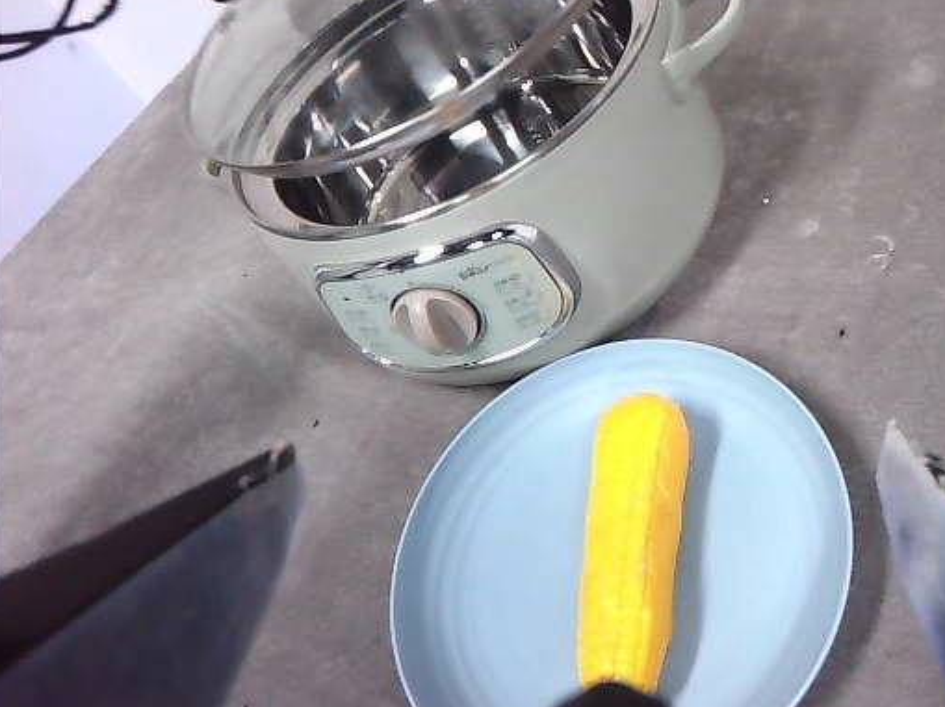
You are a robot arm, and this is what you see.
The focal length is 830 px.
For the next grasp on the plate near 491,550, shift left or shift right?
left

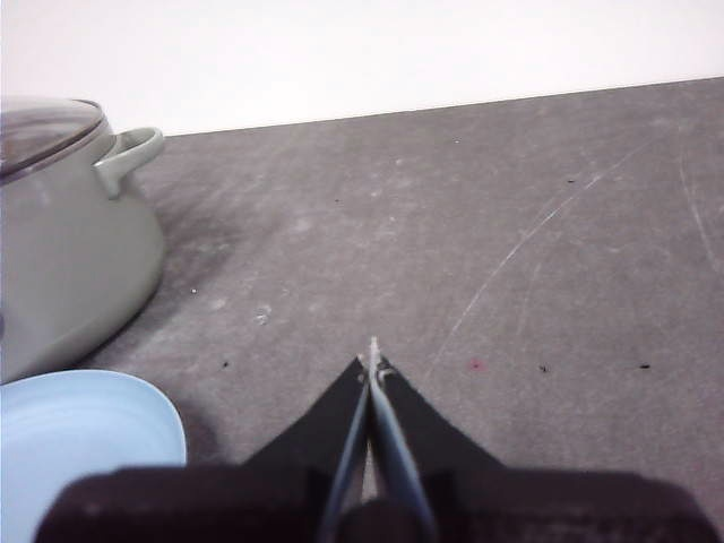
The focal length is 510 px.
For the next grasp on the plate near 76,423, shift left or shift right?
left

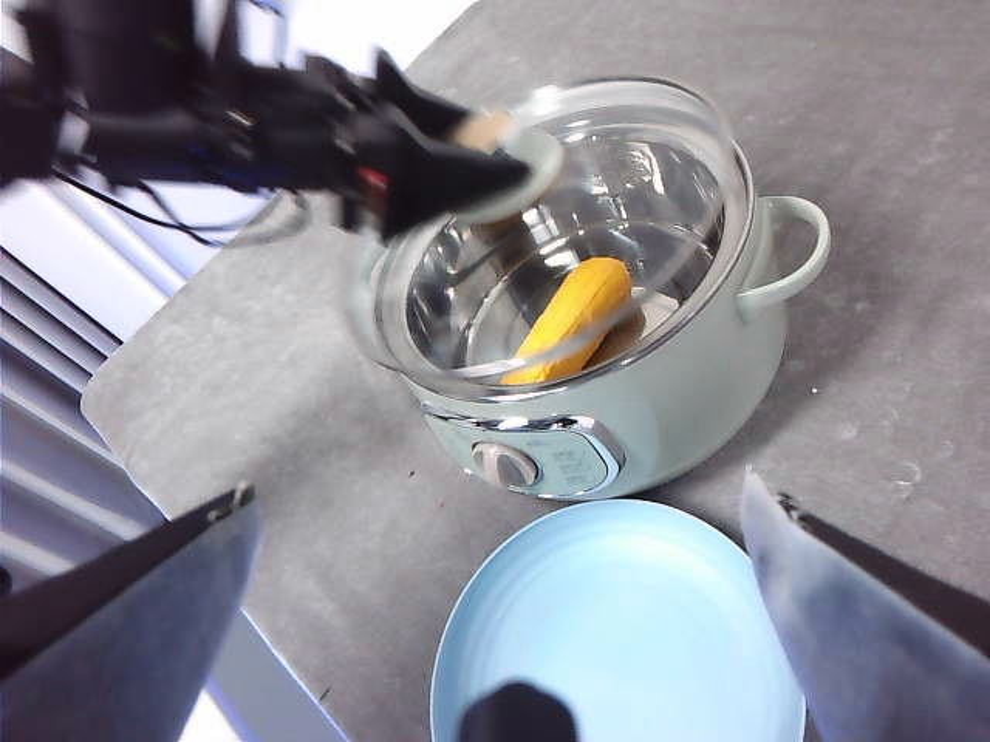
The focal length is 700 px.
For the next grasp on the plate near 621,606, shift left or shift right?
right

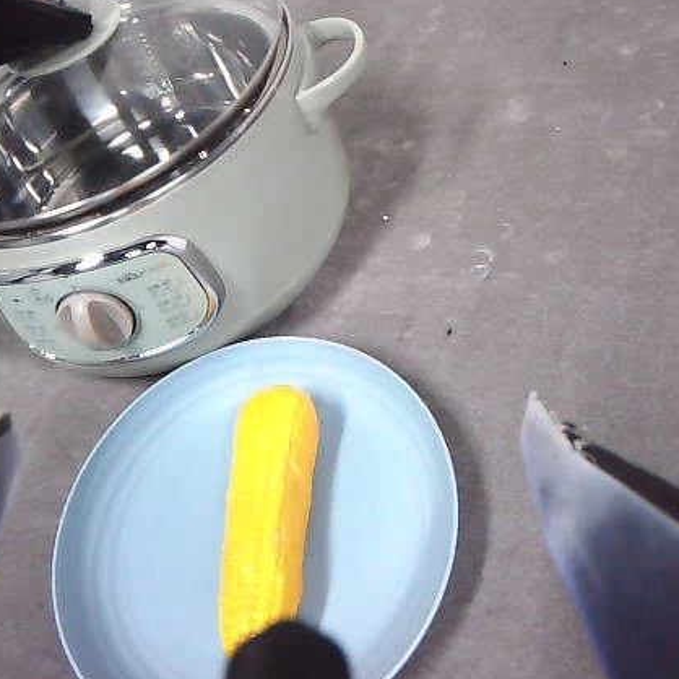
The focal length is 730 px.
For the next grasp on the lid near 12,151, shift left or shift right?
left

